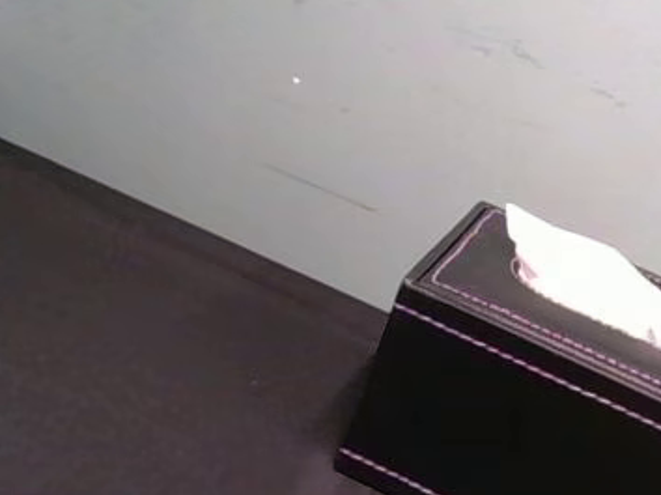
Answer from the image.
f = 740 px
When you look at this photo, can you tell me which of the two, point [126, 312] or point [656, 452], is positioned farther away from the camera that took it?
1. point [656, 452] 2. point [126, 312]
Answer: 2
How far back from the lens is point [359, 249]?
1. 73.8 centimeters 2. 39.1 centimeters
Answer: 1
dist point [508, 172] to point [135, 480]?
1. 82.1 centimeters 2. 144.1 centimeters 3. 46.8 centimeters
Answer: 3
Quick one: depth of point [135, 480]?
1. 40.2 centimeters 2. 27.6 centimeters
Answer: 2
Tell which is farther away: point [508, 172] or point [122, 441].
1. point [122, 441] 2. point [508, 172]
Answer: 2
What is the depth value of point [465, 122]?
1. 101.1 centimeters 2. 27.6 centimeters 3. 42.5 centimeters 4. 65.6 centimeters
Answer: 4
